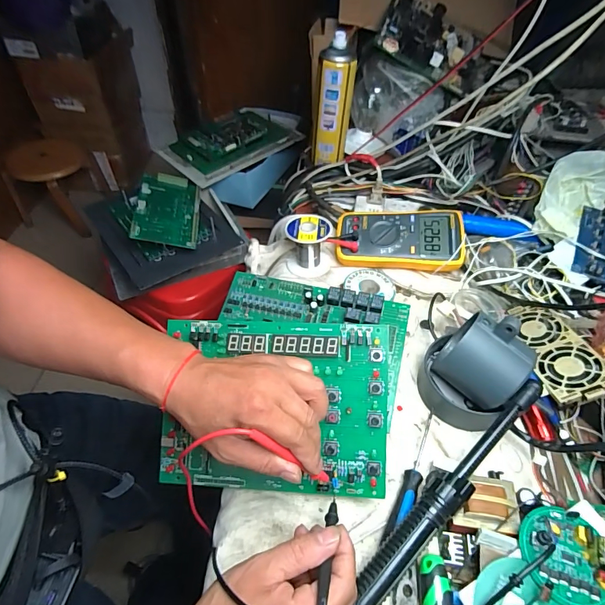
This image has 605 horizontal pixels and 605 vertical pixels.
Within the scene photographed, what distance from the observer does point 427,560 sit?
32.2 centimetres

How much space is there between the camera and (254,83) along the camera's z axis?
1268 millimetres

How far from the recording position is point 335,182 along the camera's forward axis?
0.708 m

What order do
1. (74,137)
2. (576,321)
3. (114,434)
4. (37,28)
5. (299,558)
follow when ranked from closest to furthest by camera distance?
1. (299,558)
2. (576,321)
3. (114,434)
4. (37,28)
5. (74,137)

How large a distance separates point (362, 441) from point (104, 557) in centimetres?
77.5

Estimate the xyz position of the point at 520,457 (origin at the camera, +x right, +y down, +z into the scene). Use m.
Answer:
(0.226, 0.162, 0.404)

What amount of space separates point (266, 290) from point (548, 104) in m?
0.549

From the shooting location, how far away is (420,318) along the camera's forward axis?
0.535m

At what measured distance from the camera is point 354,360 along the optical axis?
0.373m

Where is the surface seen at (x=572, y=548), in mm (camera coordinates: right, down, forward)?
(216, 198, 308)

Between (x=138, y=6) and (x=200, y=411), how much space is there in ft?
6.093

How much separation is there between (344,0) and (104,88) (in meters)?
0.956

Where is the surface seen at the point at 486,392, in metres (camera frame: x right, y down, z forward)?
(0.187, 0.093, 0.399)

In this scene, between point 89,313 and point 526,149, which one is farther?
point 526,149

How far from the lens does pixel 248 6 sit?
1.132 metres

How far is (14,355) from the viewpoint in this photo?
349 mm

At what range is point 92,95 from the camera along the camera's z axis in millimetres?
1443

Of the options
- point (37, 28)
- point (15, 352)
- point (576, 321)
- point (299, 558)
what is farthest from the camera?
point (37, 28)

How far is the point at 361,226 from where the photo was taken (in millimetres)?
589

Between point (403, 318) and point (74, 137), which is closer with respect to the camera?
point (403, 318)

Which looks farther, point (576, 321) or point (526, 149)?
point (526, 149)

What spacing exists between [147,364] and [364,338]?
192 mm

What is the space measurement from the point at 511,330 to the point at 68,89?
1.650 metres
